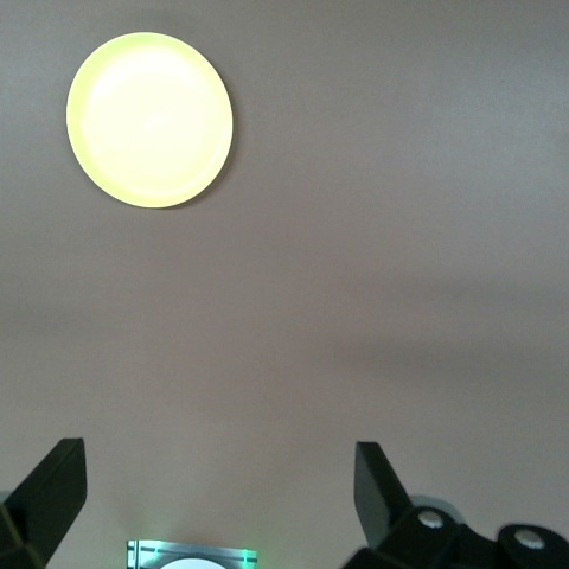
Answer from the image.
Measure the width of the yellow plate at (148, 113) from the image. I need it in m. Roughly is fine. Roughly 0.19m.
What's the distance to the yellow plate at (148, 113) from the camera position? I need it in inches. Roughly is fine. 20in.
